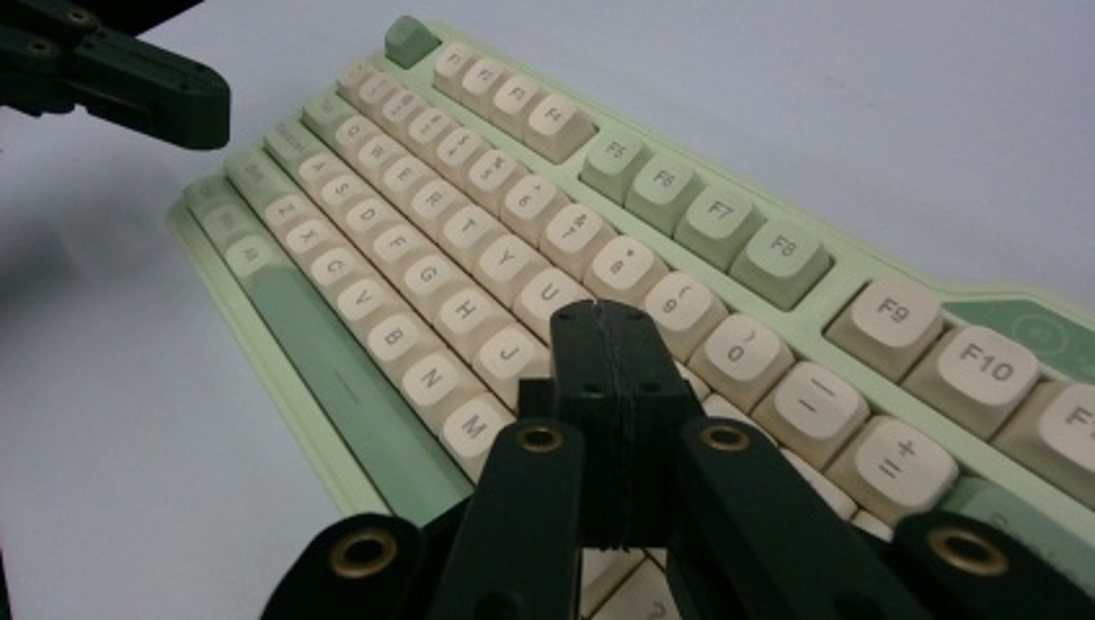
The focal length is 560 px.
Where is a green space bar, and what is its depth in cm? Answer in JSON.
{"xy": [417, 476], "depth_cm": 13.4}
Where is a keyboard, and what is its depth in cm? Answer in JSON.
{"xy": [453, 200], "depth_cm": 17.9}
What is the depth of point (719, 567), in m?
0.060
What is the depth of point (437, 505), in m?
0.129
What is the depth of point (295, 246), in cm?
18.5
